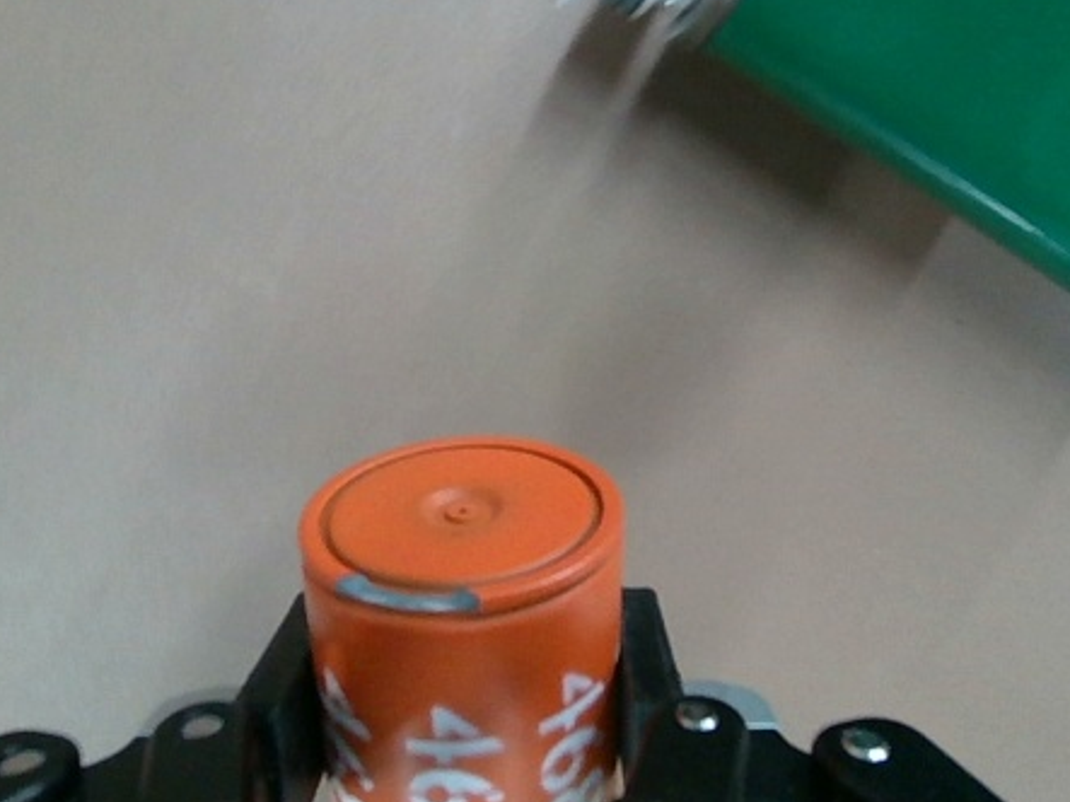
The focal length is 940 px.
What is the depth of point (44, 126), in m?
0.24
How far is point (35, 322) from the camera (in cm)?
24.3
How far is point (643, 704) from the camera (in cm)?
12.2
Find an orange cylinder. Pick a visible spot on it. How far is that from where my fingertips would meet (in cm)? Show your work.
Where the fingertips would meet: pixel (478, 640), depth ≈ 16.4 cm
Orange cylinder: pixel (462, 559), depth ≈ 11.4 cm
Ahead = object depth − fingertip depth = 11.4 − 16.4 = -5.0 cm
Right of the fingertips ≈ 0.1 cm
Down from the fingertips ≈ -2.9 cm
Straight-line distance = √(ahead² + right² + down²) = √((-5.0)² + 0.1² + (-2.9)²) = 5.8 cm
